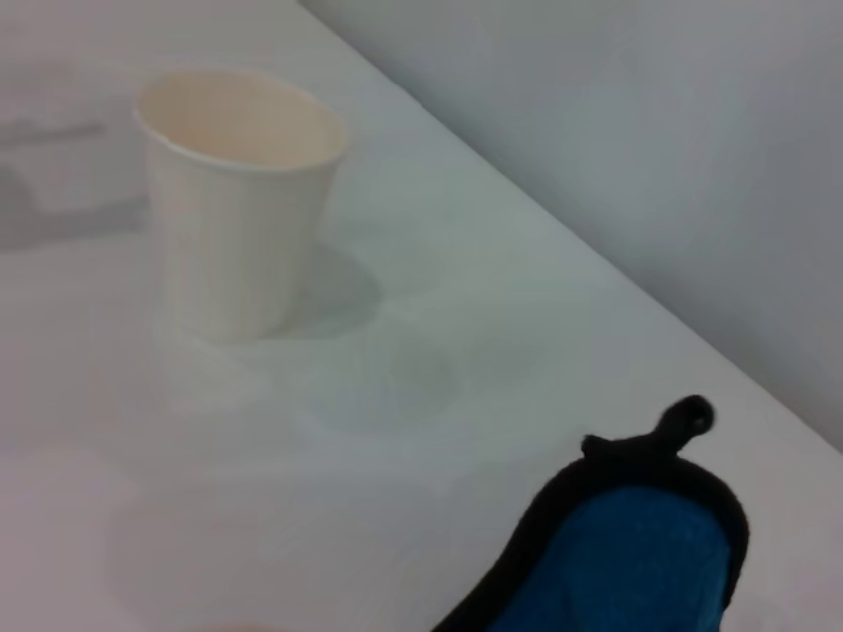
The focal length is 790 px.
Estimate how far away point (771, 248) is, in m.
0.39
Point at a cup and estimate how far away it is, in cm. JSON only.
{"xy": [244, 150], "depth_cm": 30.7}
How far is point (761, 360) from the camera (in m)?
0.40
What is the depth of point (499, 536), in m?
0.28
